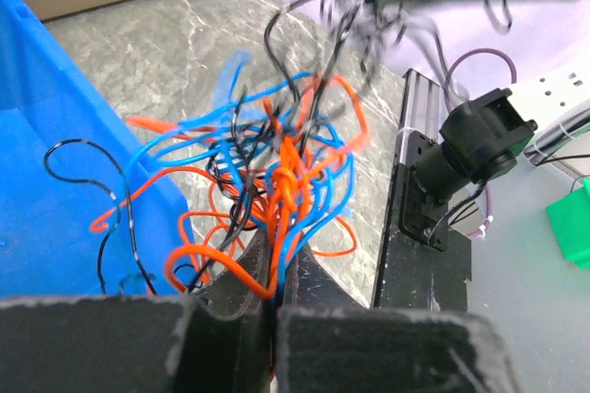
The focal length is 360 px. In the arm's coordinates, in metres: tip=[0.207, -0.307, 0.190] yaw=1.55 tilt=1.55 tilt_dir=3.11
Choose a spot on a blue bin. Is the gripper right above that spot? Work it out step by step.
Blue bin: pixel (25, 103)
Going straight down, the gripper lands at: (199, 344)
Error right in the picture ≈ -0.175 m
Error up in the picture ≈ 0.156 m
Picture right, in the arm's axes = (cos(yaw), sin(yaw)) = (cos(1.55), sin(1.55)) = (0.021, 1.000)
Picture up, in the arm's axes = (-sin(yaw), cos(yaw)) = (-1.000, 0.021)
Move = error right × picture right + error up × picture up = -0.175 × (0.021, 1.000) + 0.156 × (-1.000, 0.021) = (-0.160, -0.172) m
Target = tip + move = (0.207, -0.307) + (-0.160, -0.172) = (0.047, -0.479) m
Length of the move = √((-0.160)² + (-0.172)²) = 0.235 m
Lined up (within 0.02 m)? 0.235 ≥ 0.02, so no
